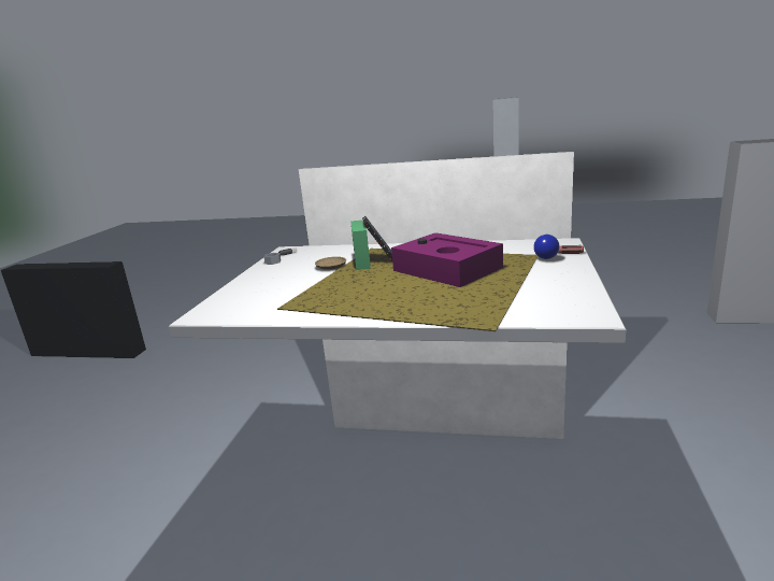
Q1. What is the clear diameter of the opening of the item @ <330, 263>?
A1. 7.1 centimeters

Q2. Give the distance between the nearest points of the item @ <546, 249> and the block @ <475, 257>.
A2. 8.6 centimeters

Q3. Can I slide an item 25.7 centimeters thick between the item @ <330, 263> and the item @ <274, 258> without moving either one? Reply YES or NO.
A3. NO

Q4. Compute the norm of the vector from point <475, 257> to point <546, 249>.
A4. 18.8 centimeters

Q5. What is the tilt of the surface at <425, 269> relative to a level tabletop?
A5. 90°

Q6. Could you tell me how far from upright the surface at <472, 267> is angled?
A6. 0°

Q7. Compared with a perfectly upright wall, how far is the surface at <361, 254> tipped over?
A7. 1°

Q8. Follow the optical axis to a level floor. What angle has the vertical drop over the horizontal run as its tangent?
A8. 20°

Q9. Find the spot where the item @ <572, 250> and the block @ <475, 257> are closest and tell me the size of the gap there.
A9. 13.9 centimeters

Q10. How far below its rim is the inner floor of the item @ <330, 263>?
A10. 0.9 centimeters

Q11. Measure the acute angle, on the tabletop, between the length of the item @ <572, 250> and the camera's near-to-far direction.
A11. 75°

